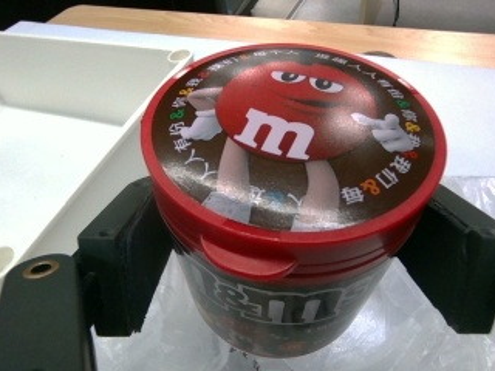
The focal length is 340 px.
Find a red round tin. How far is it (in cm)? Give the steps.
Location: (293, 138)
Opposite edges: (152, 102), (386, 258)
Span in the image = √((386 - 152)² + (258 - 102)²) = 281 px
Actual span ≈ 6.0 cm
Depth = focal length · actual span / span in the image = 340 · 6.0 / 281 = 7.3 cm
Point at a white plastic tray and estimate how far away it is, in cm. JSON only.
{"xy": [42, 96], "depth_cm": 34.6}
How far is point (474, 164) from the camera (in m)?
0.249
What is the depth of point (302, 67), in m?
0.085
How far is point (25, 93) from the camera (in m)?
0.351
